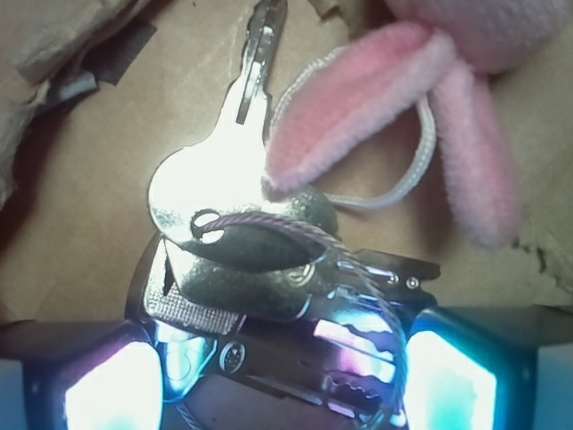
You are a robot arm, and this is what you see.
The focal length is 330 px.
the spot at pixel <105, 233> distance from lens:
0.06 m
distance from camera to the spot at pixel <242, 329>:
0.06 m
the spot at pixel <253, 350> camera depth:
0.06 m
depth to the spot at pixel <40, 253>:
0.06 m
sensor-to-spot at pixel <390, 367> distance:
0.06 m
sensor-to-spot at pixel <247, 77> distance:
0.06 m
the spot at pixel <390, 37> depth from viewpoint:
0.05 m
